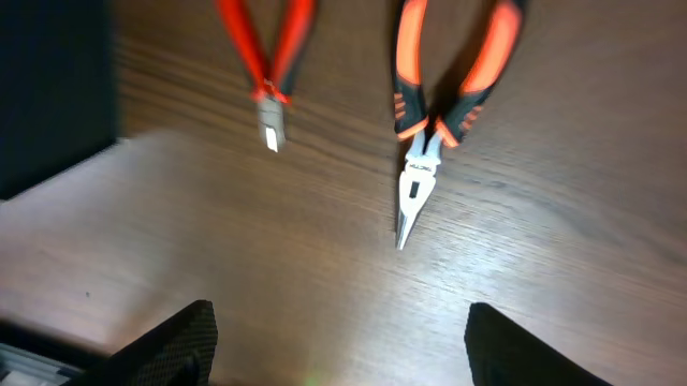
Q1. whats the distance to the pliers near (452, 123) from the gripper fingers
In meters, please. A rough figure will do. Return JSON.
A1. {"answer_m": 0.12}

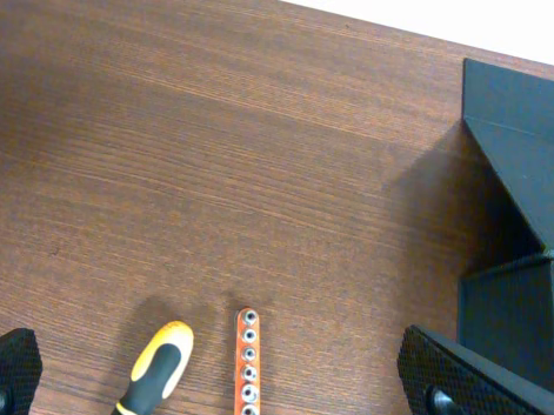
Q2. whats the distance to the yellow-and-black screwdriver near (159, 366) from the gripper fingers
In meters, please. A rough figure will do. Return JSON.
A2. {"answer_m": 0.17}

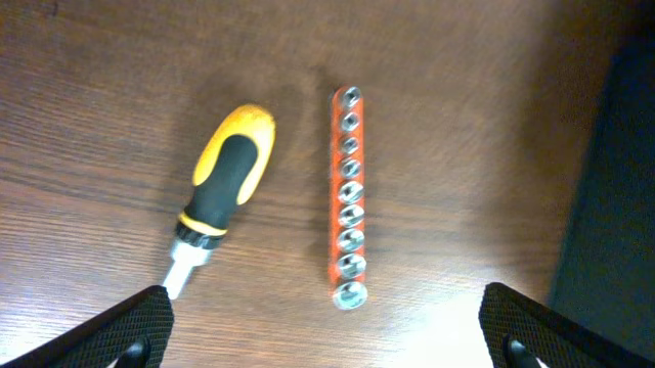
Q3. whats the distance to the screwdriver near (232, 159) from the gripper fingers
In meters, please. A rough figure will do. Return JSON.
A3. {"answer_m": 0.09}

